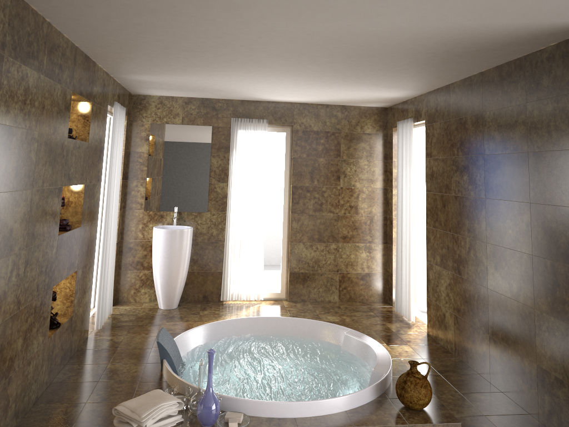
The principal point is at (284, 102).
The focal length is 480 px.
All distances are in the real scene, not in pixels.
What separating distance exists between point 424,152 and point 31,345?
4619 millimetres

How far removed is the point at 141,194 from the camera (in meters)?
5.90

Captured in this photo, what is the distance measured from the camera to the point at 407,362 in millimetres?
4130

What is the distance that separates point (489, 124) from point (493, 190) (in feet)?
1.76

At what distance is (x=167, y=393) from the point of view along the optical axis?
2.92 metres

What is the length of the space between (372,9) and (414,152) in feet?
12.6

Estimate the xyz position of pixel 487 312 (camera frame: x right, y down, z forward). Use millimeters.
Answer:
(1632, 1689, 3870)

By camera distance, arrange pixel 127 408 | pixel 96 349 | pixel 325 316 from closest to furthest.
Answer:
1. pixel 127 408
2. pixel 96 349
3. pixel 325 316

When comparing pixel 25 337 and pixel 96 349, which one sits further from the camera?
pixel 96 349

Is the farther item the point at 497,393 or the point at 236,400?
the point at 497,393

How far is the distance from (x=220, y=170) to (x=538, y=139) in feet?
12.4

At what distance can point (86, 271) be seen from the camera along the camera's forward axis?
4.33 metres

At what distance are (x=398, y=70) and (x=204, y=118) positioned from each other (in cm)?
283

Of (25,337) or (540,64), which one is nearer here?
(25,337)

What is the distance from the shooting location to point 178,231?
5.48 metres

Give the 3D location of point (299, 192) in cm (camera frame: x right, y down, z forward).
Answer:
(20, 115, 616)

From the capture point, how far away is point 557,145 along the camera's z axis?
3.16 meters

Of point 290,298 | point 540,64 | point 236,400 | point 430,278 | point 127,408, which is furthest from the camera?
point 290,298

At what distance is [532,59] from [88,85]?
3515mm

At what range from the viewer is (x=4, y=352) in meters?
2.71

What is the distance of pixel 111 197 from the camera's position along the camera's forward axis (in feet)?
16.2

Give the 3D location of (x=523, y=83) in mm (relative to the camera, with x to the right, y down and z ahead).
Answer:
(1768, -147, 3548)

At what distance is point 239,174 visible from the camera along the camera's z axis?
239 inches
